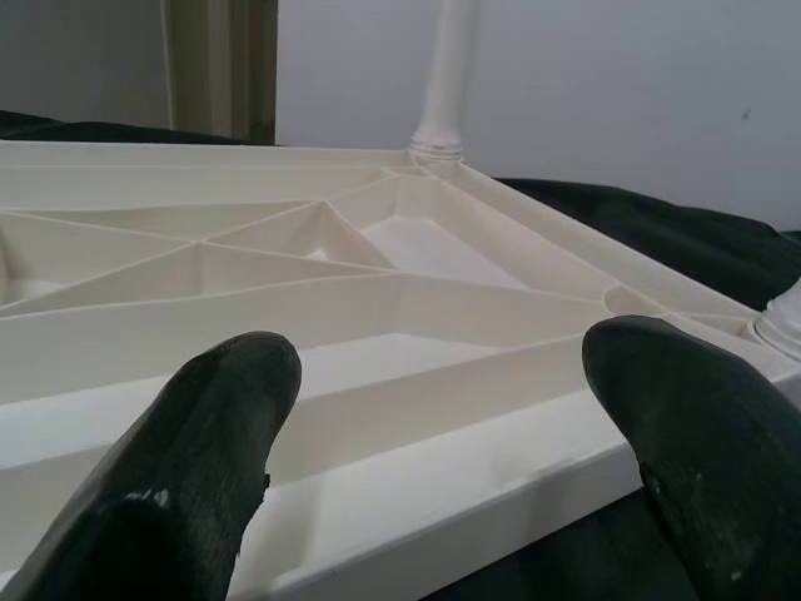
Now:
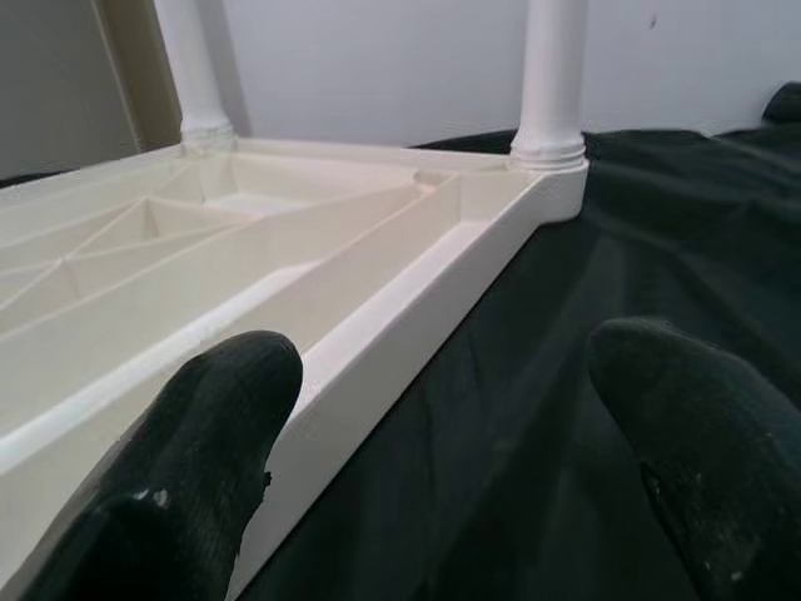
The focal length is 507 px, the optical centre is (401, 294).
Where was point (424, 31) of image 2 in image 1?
[562, 70]
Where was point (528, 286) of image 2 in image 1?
hidden
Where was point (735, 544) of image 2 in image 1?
on the gripper
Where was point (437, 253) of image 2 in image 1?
hidden
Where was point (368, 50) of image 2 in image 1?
[501, 77]
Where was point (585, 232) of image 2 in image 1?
hidden
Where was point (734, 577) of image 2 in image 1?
on the gripper
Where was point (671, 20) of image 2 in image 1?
out of view
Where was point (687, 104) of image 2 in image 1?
out of view
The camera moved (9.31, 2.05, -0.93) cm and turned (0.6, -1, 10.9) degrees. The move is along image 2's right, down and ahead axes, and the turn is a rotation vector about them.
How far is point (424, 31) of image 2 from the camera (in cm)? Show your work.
Same point in image 1: (562, 70)
Lens distortion: small
With the camera's turn undone = (562, 70) rotated by (-0.6, 1, -10.9) degrees = (526, 48)
Shift in x = 526 - 424 = 102 px
Pixels from centre = 526 - 401 = 125 px
Depth = (focal length * move right - pixels from centre * move ahead) / shift = (507 * 9.31 - 125 * (-0.93)) / 102 = (4720.17 - (-116.25)) / 102 = 4836.42 / 102 = 47.4 cm
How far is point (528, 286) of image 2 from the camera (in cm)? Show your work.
Same point in image 1: hidden, so can't triangulate
Estimated depth ~ 24.8 cm
